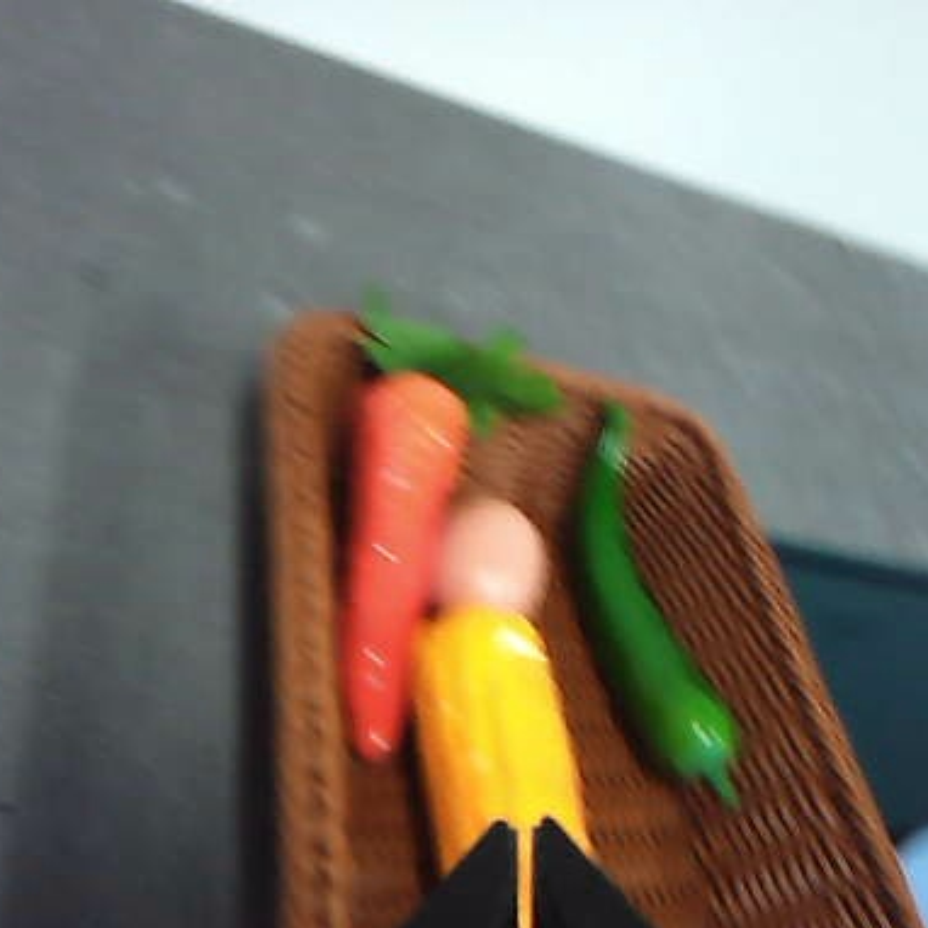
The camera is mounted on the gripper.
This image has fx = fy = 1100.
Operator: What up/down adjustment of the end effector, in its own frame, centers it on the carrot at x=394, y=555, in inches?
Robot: Down 2.0 in
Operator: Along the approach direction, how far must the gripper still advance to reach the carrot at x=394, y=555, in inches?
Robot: 9.7 in
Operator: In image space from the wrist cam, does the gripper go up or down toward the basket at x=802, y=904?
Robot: Down
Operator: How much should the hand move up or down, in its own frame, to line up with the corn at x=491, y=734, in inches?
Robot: Down 3.4 in
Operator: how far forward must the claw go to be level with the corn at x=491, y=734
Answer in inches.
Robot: 7.3 in
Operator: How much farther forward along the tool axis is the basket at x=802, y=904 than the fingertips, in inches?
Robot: 7.8 in
